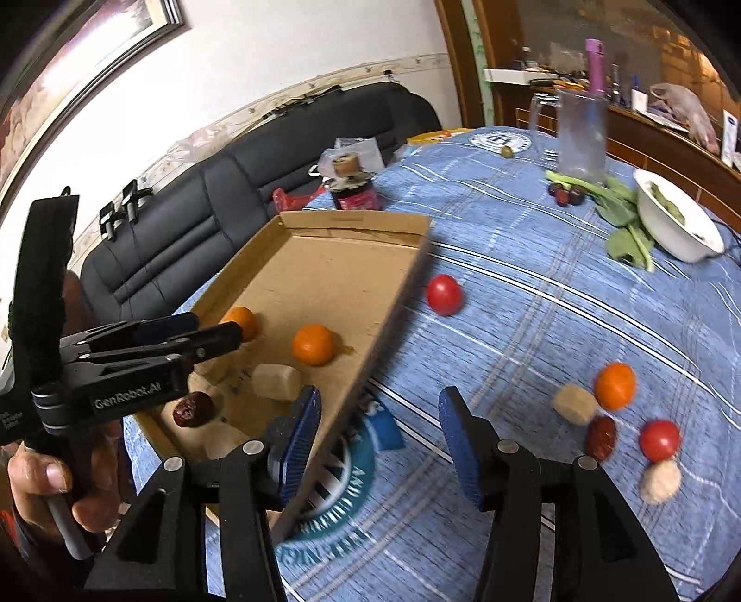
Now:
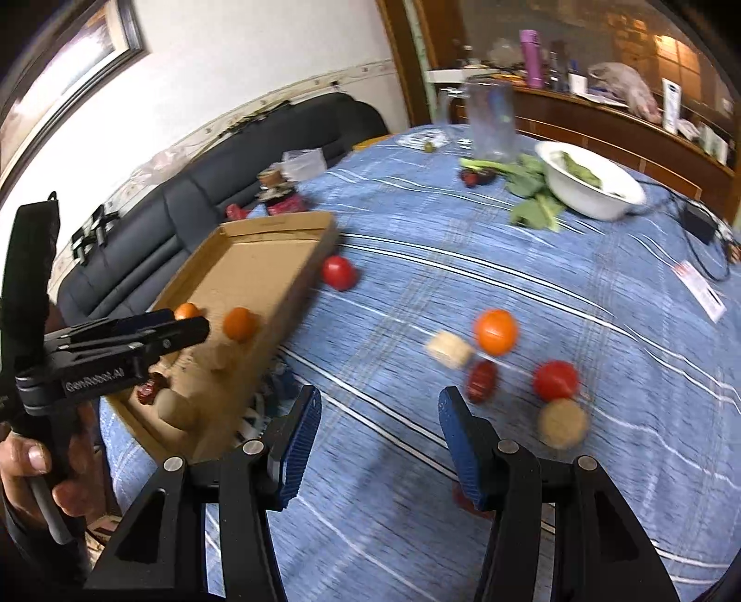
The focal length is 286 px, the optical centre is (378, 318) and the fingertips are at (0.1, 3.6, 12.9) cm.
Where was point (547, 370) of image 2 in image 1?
[654, 429]
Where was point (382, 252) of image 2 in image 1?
[484, 272]
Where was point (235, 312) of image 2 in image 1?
[308, 327]
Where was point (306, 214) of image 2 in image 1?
[393, 214]
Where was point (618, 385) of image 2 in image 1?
[698, 441]
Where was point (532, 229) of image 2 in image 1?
[634, 268]
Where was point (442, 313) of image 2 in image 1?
[558, 356]
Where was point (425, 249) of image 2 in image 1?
[532, 276]
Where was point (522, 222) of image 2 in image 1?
[627, 259]
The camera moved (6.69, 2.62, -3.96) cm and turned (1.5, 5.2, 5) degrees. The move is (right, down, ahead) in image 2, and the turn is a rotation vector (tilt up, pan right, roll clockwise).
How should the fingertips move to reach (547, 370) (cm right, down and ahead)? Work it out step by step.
Match in image 1: (654, 429)
Lens distortion: too large to triangulate
Depth ≈ 15.7 cm
Right of the camera ≈ 10.7 cm
Down from the camera ≈ 3.3 cm
From the fingertips = (right, down, depth) - fingertips = (10.7, 3.3, 15.7) - (0.1, 3.6, 12.9) = (10.6, -0.3, 2.8) cm
Between the fingers? no
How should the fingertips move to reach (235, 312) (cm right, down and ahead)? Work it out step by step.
Match in image 1: (308, 327)
Lens distortion: too large to triangulate
Depth ≈ 24.8 cm
Right of the camera ≈ -13.6 cm
Down from the camera ≈ -0.5 cm
From the fingertips = (right, down, depth) - fingertips = (-13.6, -0.5, 24.8) - (0.1, 3.6, 12.9) = (-13.7, -4.1, 11.9) cm
Between the fingers? no
